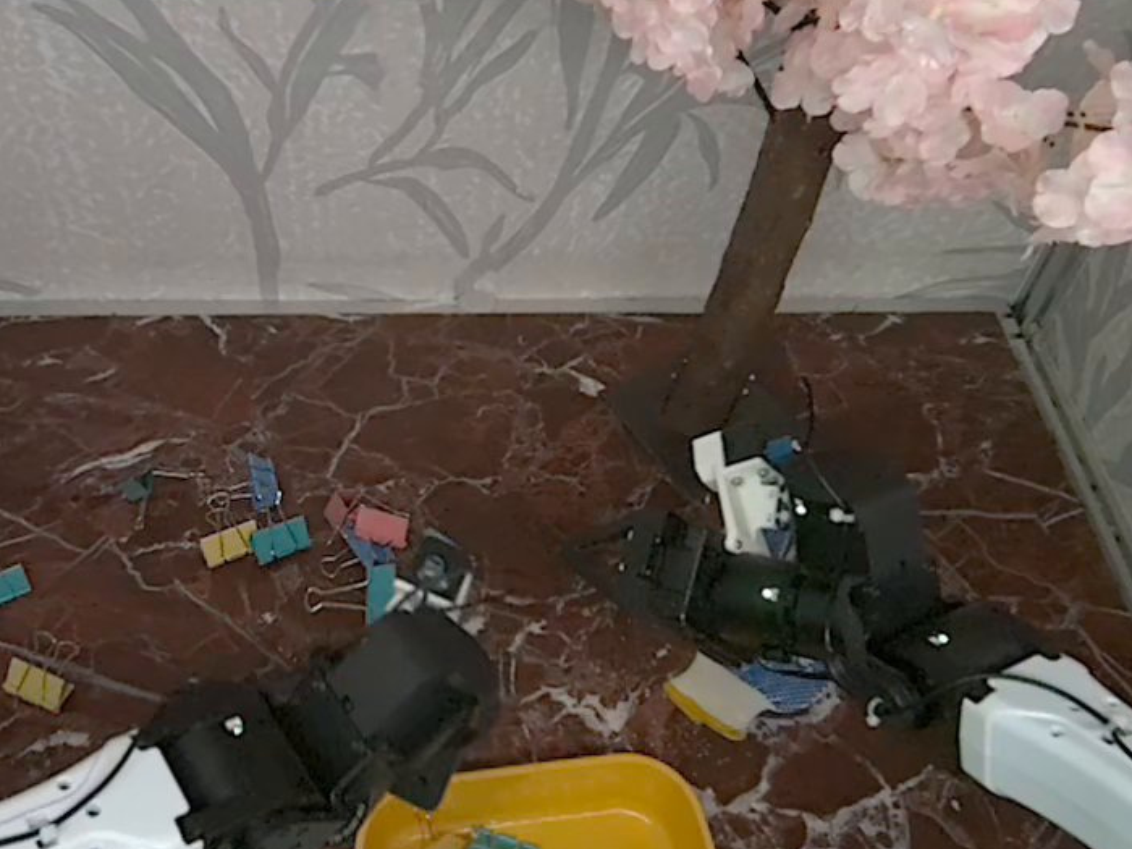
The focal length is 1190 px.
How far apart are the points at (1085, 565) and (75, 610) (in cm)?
87.7
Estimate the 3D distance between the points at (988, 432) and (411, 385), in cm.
55.5
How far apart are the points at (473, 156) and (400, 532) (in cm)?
36.9
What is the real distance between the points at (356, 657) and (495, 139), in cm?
67.4
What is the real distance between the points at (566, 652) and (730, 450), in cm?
28.5
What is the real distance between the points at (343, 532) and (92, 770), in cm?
53.3
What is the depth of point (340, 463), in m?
1.116
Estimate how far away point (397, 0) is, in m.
1.018
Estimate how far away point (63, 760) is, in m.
0.928
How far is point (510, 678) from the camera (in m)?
0.968
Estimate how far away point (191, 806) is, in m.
0.506
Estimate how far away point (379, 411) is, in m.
1.150
